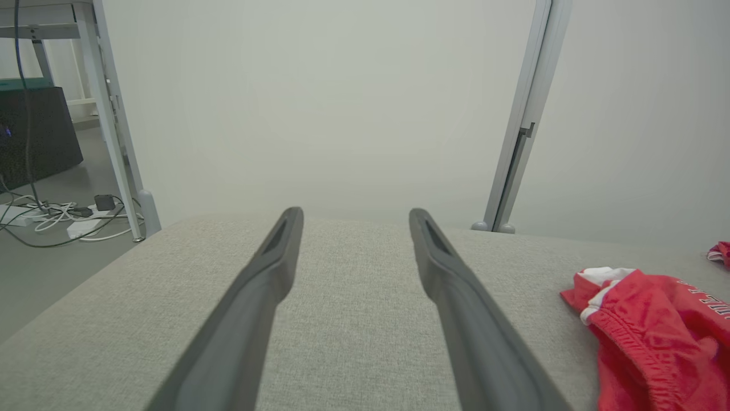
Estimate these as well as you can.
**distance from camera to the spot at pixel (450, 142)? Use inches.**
Looks like 26.7 inches.

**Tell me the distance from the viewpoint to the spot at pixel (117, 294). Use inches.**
About 11.5 inches from the camera.

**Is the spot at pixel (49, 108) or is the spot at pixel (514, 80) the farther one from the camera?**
The spot at pixel (49, 108) is more distant.

